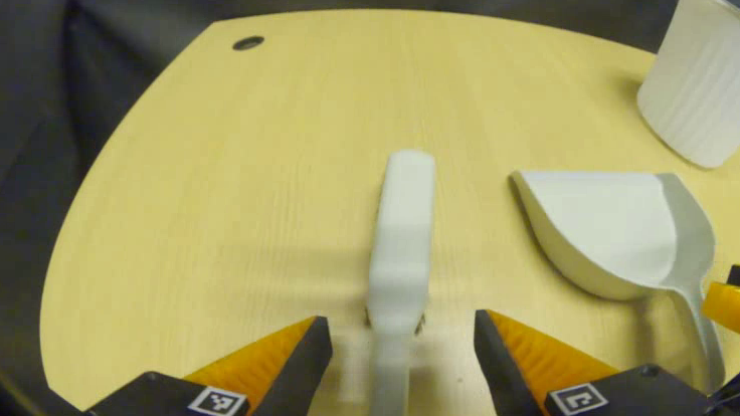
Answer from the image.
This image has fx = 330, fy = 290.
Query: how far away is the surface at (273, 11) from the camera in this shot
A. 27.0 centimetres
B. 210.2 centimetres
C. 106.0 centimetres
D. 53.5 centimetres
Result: D
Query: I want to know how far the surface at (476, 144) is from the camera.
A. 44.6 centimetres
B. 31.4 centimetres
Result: B
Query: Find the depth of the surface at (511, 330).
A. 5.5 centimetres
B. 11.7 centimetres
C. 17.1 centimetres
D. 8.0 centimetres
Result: B
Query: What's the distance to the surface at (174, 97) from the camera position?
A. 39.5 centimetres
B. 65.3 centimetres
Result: A
